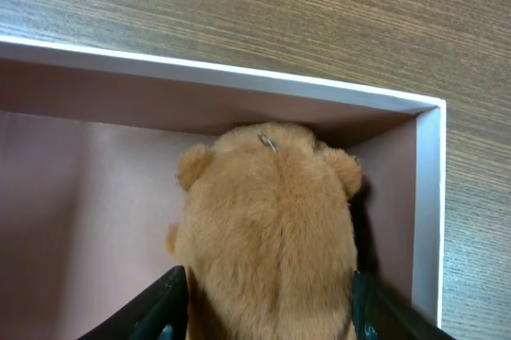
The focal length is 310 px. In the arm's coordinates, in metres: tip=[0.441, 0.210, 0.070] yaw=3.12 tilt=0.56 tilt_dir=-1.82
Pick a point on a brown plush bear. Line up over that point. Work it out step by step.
Brown plush bear: at (270, 235)
Spot straight below the gripper: (274, 281)
Error right in the picture ≈ -0.002 m
Error up in the picture ≈ 0.014 m
Picture right, in the arm's axes = (cos(yaw), sin(yaw)) = (cos(3.12), sin(3.12)) = (-1.000, 0.022)
Picture up, in the arm's axes = (-sin(yaw), cos(yaw)) = (-0.022, -1.000)
Move = error right · picture right + error up · picture up = -0.002 · (-1.000, 0.022) + 0.014 · (-0.022, -1.000) = (0.002, -0.014) m
New position = tip + move = (0.441, 0.210) + (0.002, -0.014) = (0.443, 0.196) m
Distance to move = √(0.002² + (-0.014)²) = 0.014 m
Lined up already (within 0.02 m)? 0.014 < 0.02, so yes
